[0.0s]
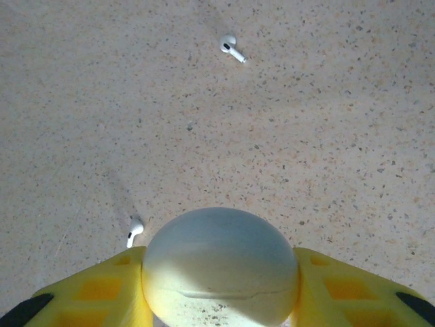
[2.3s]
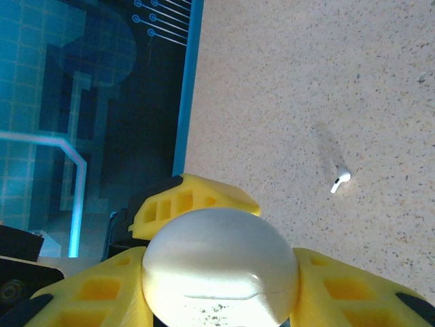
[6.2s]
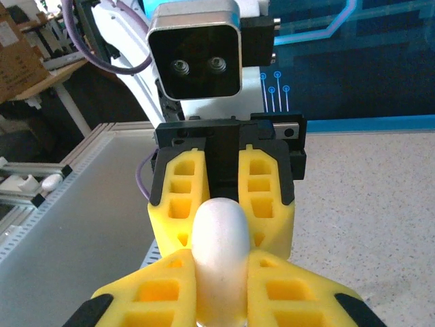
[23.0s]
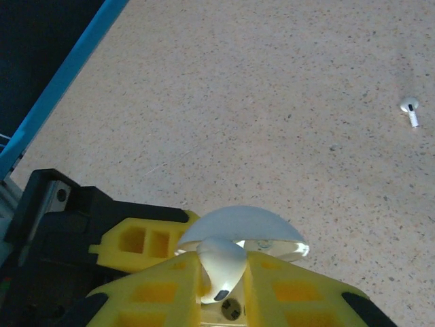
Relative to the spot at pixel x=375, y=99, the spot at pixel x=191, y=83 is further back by 98 millimetres.
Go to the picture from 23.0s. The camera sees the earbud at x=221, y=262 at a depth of 83 millimetres.
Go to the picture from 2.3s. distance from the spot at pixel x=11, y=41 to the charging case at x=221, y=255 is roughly 640 millimetres
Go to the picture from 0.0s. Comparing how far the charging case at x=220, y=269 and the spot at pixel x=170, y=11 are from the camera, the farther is the spot at pixel x=170, y=11.
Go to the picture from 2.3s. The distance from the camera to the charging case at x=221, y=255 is 67 millimetres.
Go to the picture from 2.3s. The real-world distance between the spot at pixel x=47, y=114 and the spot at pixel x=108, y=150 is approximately 139 millimetres.
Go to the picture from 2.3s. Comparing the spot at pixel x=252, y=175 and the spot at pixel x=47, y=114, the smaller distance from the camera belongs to the spot at pixel x=252, y=175.
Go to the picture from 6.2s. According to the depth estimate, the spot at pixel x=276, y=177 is 127 millimetres from the camera.
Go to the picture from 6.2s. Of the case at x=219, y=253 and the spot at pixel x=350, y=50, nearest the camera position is the case at x=219, y=253.
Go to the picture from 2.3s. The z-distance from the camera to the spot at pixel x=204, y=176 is 555 millimetres.
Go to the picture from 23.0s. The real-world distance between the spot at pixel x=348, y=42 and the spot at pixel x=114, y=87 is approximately 360 millimetres.
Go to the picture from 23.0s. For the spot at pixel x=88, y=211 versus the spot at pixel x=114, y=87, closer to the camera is the spot at pixel x=88, y=211.
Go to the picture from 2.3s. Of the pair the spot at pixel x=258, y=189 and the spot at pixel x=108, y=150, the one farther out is the spot at pixel x=108, y=150.
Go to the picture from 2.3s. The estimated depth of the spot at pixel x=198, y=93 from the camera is 606 millimetres.
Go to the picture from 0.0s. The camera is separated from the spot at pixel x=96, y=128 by 319 millimetres.
